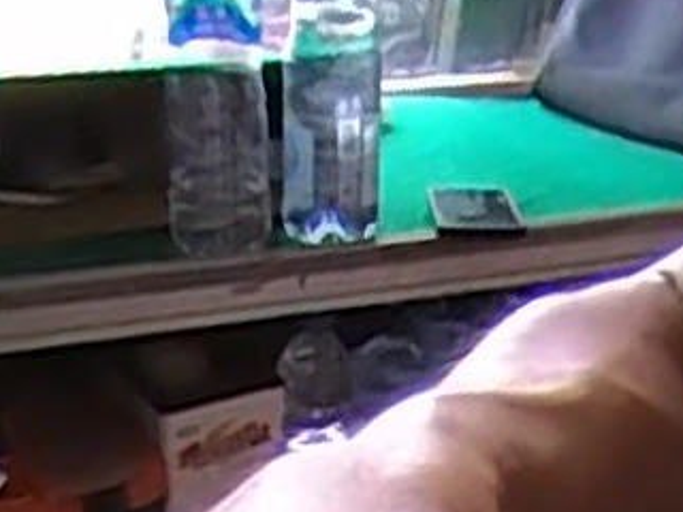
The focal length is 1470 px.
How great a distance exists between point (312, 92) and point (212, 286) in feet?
0.587

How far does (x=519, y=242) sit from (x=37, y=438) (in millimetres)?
464

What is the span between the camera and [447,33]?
178.2 centimetres

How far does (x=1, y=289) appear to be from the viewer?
1185 millimetres

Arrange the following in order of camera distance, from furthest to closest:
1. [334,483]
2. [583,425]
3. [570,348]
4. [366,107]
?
[366,107]
[570,348]
[583,425]
[334,483]

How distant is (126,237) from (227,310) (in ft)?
0.362

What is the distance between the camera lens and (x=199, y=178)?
1239mm

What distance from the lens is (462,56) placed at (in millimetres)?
1774

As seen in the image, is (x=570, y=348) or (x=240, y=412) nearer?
(x=570, y=348)

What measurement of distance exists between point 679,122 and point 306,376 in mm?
493

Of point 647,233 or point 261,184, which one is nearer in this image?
point 261,184

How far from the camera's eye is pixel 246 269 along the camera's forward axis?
1227mm

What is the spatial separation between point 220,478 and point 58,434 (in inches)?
8.10

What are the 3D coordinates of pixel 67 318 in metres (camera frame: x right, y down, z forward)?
(-0.216, 0.050, 1.166)

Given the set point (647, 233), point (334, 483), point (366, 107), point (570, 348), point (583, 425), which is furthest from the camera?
point (647, 233)

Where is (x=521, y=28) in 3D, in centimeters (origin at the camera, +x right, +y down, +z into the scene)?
(21.6, -27.1, 176.4)

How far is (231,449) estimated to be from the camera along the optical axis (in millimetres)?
1462

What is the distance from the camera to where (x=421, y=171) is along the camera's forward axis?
1.481m

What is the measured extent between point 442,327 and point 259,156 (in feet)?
1.475

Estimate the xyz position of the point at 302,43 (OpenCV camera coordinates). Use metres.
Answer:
(-0.031, -0.171, 1.200)

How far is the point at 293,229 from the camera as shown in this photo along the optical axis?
1.289 m

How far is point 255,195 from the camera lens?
1232 mm

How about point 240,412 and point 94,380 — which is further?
point 240,412
